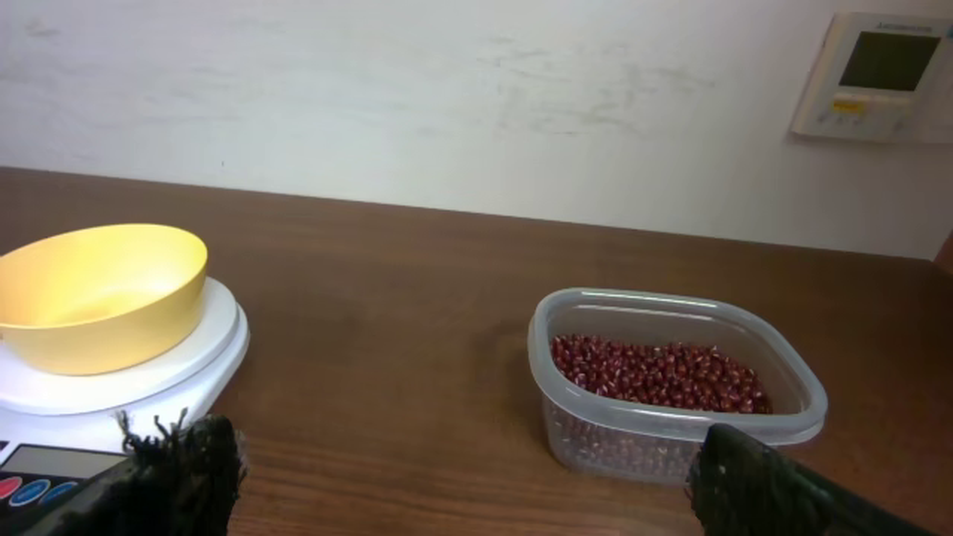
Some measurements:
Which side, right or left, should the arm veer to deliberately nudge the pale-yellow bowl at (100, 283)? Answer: left
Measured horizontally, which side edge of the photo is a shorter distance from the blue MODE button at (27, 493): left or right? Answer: left
